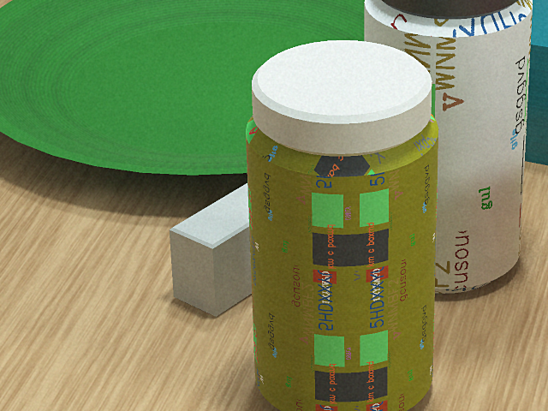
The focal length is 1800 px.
What's the camera depth reading for the spot at [239, 51]? Roughly is fine.
90 centimeters
Please tell me the depth of the jar @ [342, 227] as seen from the camera. Roughly is fine.
59 centimeters
How far into the scene is the spot at [396, 408], counting from the camera? Roughly is fine.
64 centimeters
The spot at [396, 292] and the jar @ [342, 227]: distance? Roughly is fine.
3 centimeters
Distance of the spot at [363, 367] from the lens? Roughly is fine.
62 centimeters
Determine whether the spot at [396, 292] or the spot at [532, 163] is closer to the camera.
the spot at [396, 292]
